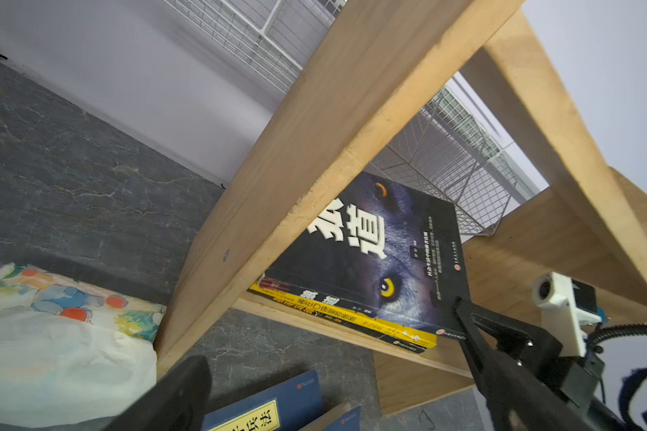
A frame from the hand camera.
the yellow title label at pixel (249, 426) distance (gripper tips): 32.6cm
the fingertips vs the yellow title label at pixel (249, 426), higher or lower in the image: higher
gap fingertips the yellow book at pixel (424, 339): 21.8cm
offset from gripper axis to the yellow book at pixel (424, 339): 8.8cm right, then 14.4cm down
